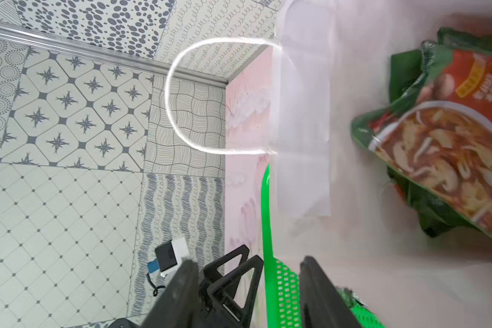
1. How far sideways must you move the gripper to be aligned with the red-and-green packet at (471,161)? Use centimeters. Digits only. Count right as positive.
17.1
2. Would the hand remain short of the red-and-green packet at (471,161) following a 6 cm forward move along its axis?
Yes
